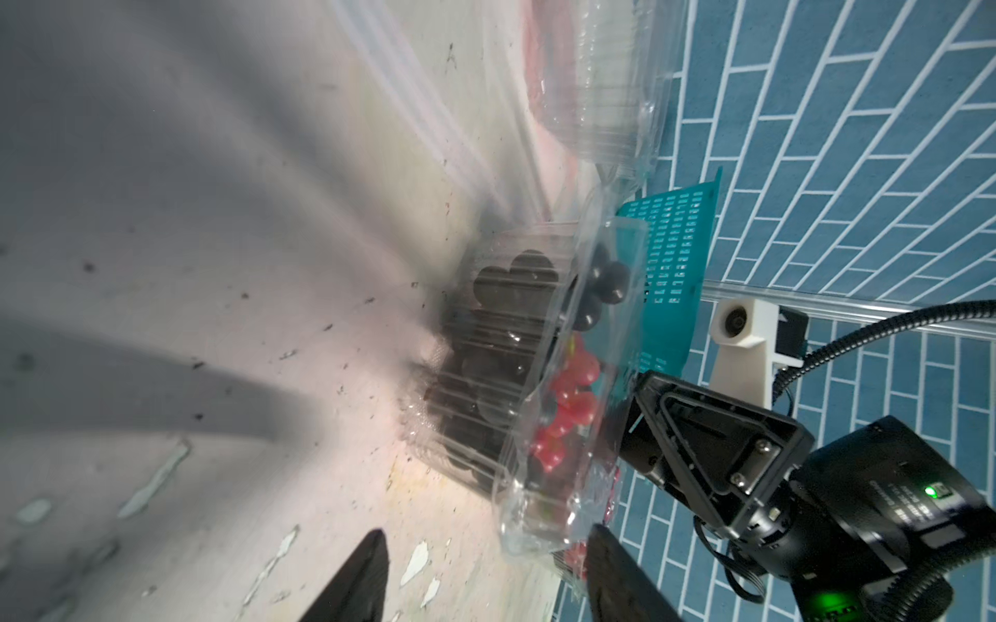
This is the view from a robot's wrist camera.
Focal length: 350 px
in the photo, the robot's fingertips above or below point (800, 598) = above
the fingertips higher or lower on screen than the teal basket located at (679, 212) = lower
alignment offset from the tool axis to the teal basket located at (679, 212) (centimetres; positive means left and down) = -20.8, -2.5
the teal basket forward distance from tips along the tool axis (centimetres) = 32.7
